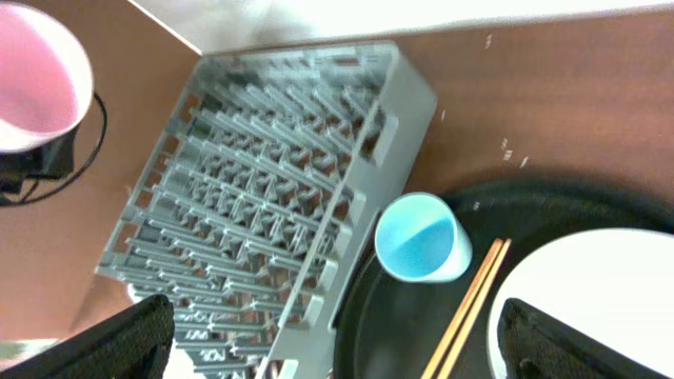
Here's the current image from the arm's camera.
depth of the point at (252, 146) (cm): 61.0
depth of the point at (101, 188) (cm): 85.5
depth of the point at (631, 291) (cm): 26.4
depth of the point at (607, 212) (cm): 29.0
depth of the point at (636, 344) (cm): 25.2
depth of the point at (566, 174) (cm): 32.2
